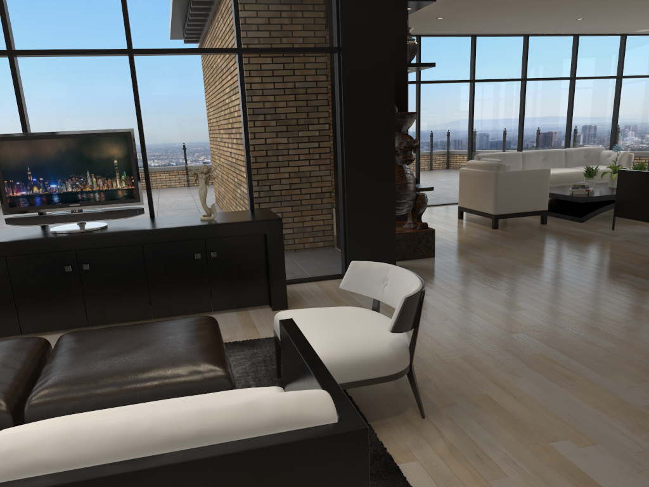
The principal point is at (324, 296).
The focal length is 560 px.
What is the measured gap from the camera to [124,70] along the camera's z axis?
14.6 ft

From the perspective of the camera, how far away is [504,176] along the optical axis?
7.26 metres

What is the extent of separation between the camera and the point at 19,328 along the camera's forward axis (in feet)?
13.5

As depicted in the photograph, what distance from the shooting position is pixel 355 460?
127 centimetres

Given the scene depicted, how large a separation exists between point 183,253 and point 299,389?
277cm

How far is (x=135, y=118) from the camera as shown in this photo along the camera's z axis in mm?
4565

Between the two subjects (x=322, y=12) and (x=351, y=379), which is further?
(x=322, y=12)

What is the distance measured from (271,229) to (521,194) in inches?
173

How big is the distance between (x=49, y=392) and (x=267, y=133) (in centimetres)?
328

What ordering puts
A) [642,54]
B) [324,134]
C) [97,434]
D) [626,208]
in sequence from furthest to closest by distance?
[642,54] → [626,208] → [324,134] → [97,434]

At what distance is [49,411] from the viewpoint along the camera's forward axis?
2.17 metres

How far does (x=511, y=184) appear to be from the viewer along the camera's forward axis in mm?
7316

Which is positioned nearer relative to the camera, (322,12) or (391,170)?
(322,12)

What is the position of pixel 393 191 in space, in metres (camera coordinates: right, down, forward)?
(0.65, -0.99, 5.22)

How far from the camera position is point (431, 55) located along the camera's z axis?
9.09 metres

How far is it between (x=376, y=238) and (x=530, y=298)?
1523mm

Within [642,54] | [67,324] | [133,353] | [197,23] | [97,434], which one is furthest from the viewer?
[642,54]

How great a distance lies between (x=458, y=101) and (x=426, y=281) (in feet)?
17.9

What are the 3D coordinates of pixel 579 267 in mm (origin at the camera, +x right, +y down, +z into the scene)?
(2459, -288, 5393)

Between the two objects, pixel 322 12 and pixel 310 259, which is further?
pixel 310 259

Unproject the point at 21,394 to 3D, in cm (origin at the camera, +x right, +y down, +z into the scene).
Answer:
(-124, 40, 230)

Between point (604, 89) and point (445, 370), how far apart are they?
910 cm

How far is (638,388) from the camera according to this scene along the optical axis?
2.97 m
